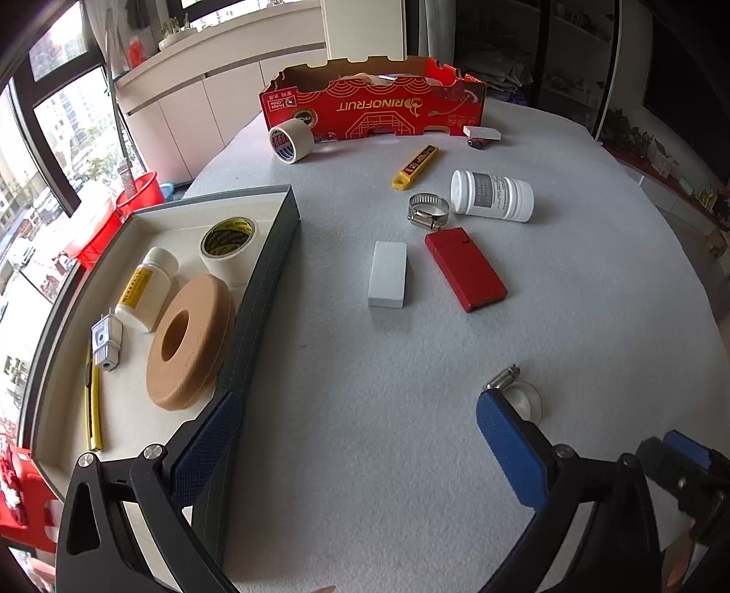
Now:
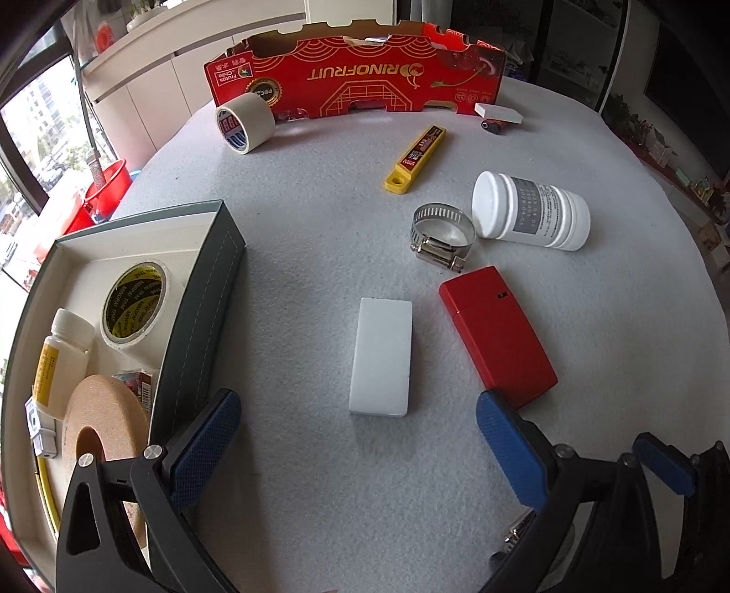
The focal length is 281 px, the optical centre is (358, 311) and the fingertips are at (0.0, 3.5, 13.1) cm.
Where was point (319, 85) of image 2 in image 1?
[345, 115]
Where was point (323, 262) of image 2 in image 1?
[352, 227]
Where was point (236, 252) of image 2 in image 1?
[295, 219]
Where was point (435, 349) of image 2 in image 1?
[422, 271]
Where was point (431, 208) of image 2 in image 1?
[421, 196]
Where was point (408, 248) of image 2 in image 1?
[406, 219]
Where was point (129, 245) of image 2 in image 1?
[209, 215]
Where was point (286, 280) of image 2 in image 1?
[327, 237]
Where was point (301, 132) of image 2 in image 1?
[332, 150]
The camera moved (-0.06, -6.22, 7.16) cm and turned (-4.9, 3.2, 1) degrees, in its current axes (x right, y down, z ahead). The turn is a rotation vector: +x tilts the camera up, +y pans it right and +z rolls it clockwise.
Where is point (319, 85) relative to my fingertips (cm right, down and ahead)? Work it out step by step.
Same point in image 1: (345, 115)
Lens distortion: too large to triangulate
Depth ≈ 19.4 cm
Right of the camera ≈ -3.6 cm
Down from the camera ≈ -20.8 cm
From the fingertips = (right, down, depth) - fingertips = (-3.6, -20.8, 19.4) - (0.0, 3.5, 13.1) = (-3.6, -24.3, 6.3) cm
Is that point where the fingertips would close? no
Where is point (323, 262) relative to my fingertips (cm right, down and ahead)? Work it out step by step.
Same point in image 1: (352, 227)
Lens distortion: too large to triangulate
Depth ≈ 14.6 cm
Right of the camera = (x - centre x) × depth / focal length = (323 - 358) × 14.6 / 281 = -1.8 cm
Down from the camera = (y - centre y) × depth / focal length = (262 - 311) × 14.6 / 281 = -2.5 cm
From the fingertips = (right, down, depth) - fingertips = (-1.8, -2.5, 14.6) - (0.0, 3.5, 13.1) = (-1.8, -6.0, 1.5) cm
Is that point where the fingertips would close? no
